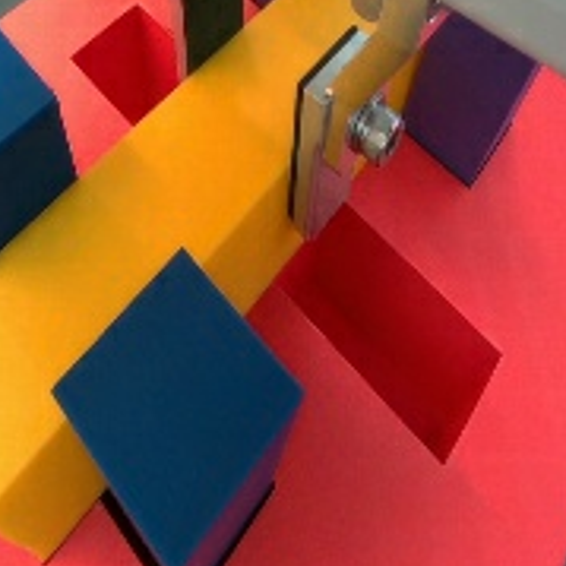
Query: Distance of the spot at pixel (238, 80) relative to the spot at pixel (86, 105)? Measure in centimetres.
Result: 6.8 centimetres
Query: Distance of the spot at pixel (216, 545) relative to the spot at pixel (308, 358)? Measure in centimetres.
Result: 6.0 centimetres
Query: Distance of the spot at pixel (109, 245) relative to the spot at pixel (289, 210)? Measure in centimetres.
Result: 4.9 centimetres
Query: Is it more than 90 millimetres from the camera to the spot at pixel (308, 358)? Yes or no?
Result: yes
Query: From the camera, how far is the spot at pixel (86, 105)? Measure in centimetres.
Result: 16.9 centimetres
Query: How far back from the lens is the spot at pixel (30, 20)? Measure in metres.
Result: 0.182 metres
